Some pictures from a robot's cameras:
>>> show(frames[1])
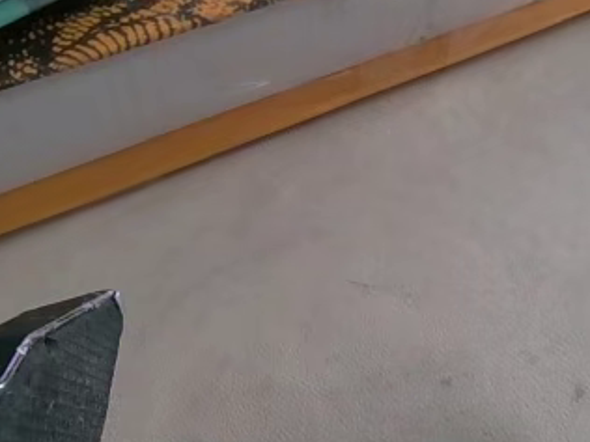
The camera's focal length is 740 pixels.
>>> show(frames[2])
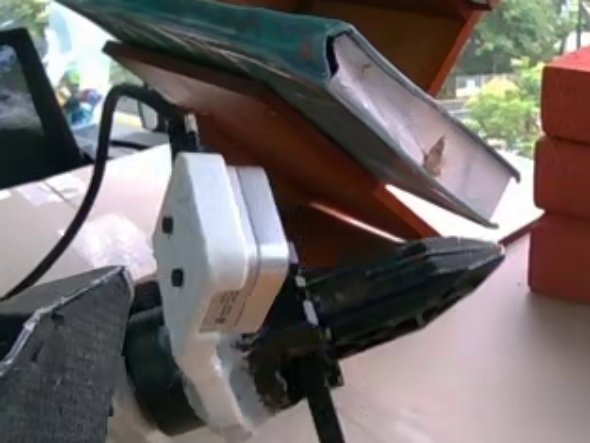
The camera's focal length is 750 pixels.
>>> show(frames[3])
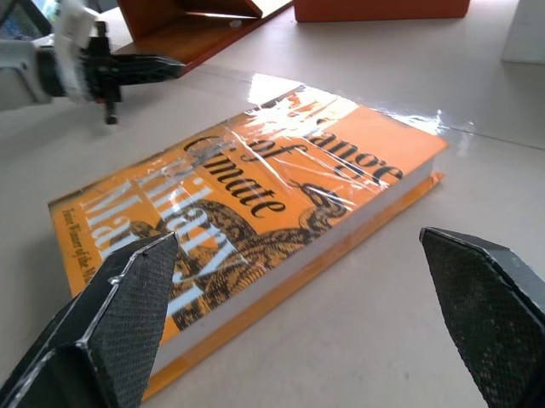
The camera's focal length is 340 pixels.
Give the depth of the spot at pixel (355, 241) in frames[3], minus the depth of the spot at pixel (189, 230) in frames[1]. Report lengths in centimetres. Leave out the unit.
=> 6.7
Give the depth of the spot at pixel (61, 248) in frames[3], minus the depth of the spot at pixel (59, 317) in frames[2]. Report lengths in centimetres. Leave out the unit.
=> 11.4
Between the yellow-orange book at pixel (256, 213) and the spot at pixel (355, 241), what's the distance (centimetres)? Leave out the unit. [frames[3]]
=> 6.2
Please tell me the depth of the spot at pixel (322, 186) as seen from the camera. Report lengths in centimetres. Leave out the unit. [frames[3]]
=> 19.7
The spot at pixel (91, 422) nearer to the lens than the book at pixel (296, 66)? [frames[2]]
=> Yes
